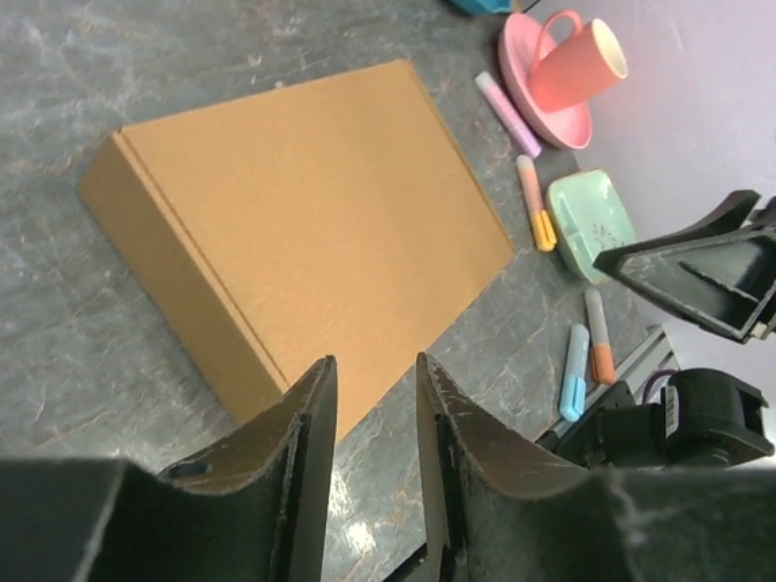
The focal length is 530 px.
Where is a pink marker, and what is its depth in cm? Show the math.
Pixel: (515, 125)
Endpoints: (479, 74), (537, 157)
Span in the image = √((537 - 479)² + (157 - 74)²) = 101 px
Physical span ≈ 11.8 cm
Depth = focal length × physical span / span in the image = 530 × 11.8 / 101 = 61.9 cm
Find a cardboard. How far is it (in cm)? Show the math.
Pixel: (302, 222)
Endpoints: (226, 102), (407, 368)
Span in the image = √((407 - 226)² + (368 - 102)²) = 322 px
Physical span ≈ 17.9 cm
Depth = focal length × physical span / span in the image = 530 × 17.9 / 322 = 29.5 cm
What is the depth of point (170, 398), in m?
0.278
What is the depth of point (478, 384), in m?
0.456
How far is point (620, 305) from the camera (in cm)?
71.1
